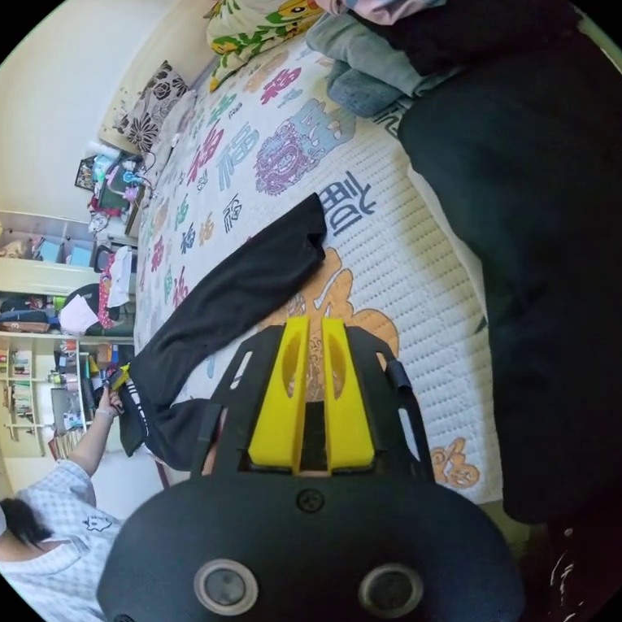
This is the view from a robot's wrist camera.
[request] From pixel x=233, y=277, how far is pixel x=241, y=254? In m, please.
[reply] 0.036 m
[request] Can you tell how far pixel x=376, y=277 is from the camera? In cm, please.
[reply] 21.2 cm
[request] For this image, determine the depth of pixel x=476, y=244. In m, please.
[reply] 0.121 m
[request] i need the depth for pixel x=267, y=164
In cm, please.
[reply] 34.1 cm
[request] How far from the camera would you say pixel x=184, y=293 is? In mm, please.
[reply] 496 mm
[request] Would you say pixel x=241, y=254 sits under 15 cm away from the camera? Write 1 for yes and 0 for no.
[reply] 0
